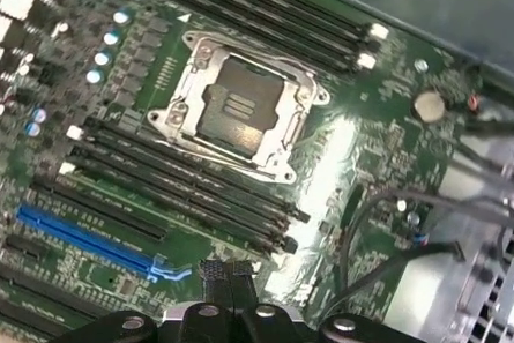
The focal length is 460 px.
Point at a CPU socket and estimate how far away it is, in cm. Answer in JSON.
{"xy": [240, 105], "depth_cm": 29.3}
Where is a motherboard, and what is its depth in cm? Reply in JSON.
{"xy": [201, 109], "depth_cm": 28.6}
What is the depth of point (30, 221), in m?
0.279
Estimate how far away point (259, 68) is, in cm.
29.4
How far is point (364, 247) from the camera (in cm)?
29.5
